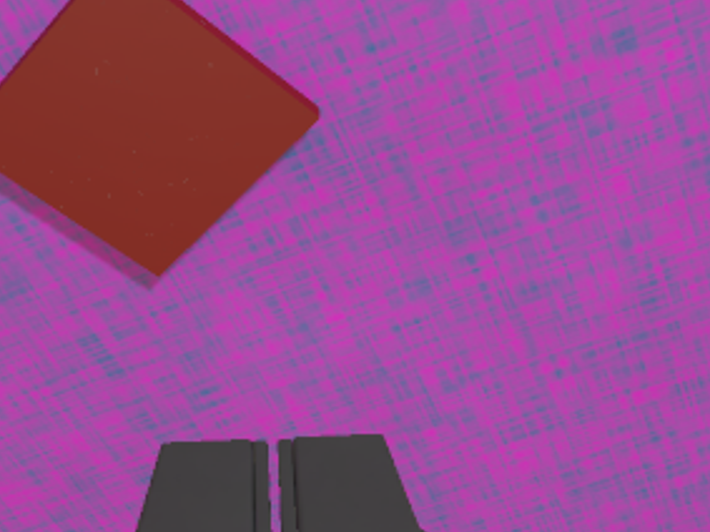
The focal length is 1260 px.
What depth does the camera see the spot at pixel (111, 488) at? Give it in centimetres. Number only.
28.8
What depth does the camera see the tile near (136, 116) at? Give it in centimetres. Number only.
22.7
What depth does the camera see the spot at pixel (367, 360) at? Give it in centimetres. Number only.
27.1
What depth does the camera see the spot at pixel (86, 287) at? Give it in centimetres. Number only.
25.4
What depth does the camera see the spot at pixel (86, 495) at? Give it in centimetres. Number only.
28.9
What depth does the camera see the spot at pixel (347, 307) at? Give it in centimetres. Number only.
26.2
